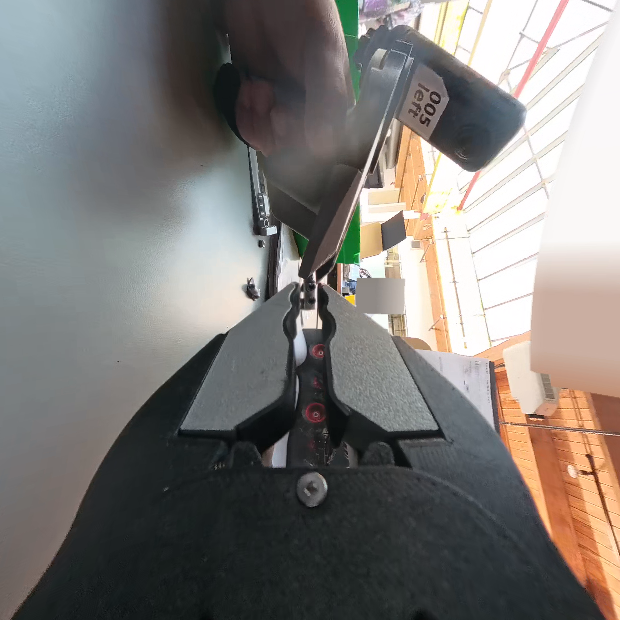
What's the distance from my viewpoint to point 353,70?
0.273m
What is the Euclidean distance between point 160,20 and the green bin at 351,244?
0.314m
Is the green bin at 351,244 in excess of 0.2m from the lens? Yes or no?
Yes
